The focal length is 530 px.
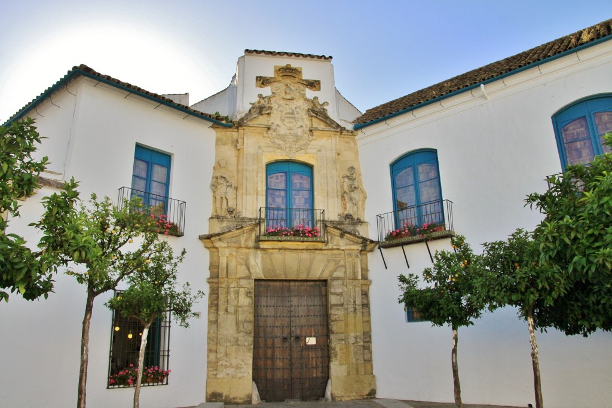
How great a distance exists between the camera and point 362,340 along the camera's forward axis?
11188mm

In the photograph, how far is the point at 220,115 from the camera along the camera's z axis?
41.9ft

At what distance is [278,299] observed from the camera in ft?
36.7

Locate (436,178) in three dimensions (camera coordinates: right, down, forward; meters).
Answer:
(2.76, -0.54, 11.29)

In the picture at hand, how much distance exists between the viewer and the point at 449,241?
1053cm

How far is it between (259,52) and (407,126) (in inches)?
153

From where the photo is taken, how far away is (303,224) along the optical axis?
37.9 ft

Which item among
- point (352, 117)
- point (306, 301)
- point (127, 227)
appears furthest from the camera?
point (352, 117)

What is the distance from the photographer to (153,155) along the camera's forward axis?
10859mm

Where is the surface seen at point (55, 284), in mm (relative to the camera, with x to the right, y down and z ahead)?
(-4053, 1295, 8648)

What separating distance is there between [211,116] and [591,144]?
7588 mm

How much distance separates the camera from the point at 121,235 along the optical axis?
23.3 feet

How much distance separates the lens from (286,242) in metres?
11.2

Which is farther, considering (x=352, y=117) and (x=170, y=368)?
(x=352, y=117)

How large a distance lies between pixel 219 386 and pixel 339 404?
2.34 metres

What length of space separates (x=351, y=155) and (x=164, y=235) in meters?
4.80

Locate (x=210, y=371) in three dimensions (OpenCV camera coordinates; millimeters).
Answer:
(-1853, 3264, 10398)

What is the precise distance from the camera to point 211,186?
1154 centimetres

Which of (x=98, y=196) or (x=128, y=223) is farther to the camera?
(x=98, y=196)

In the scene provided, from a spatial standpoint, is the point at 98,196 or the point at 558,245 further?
the point at 98,196

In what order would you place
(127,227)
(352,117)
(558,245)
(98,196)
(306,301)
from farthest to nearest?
(352,117)
(306,301)
(98,196)
(127,227)
(558,245)

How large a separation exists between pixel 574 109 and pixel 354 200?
4749 millimetres

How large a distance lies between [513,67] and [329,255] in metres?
5.29
